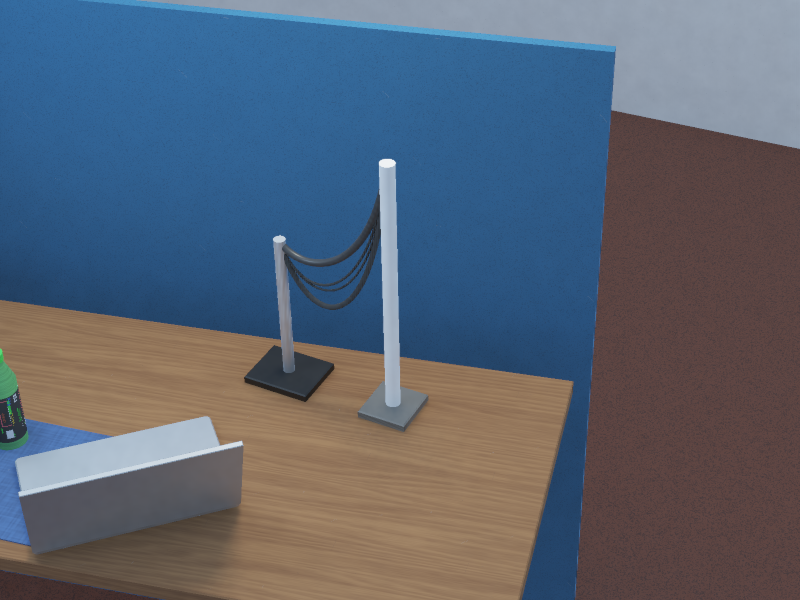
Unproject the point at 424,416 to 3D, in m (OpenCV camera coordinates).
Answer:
(0.039, 0.184, 2.399)

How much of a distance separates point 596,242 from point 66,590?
1535 mm

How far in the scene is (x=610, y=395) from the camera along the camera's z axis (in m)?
3.848

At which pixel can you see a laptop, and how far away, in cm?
(127, 487), 207.5 cm

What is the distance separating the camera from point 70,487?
6.636 ft

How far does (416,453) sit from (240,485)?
0.296 metres

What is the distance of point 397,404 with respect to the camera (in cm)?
239.5

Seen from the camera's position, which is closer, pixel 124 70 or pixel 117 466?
pixel 117 466

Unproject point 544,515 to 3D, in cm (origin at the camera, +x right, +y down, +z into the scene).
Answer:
(27.4, 40.9, 288.7)

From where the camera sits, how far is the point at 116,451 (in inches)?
91.44

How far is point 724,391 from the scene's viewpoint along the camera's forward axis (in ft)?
12.643

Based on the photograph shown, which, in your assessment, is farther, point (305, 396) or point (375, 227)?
point (305, 396)

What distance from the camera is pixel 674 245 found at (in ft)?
14.397

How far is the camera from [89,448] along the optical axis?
232.9cm

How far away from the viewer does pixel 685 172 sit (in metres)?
4.712

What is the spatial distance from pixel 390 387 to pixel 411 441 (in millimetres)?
91

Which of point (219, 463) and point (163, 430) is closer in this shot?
point (219, 463)

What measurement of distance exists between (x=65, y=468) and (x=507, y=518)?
669 mm
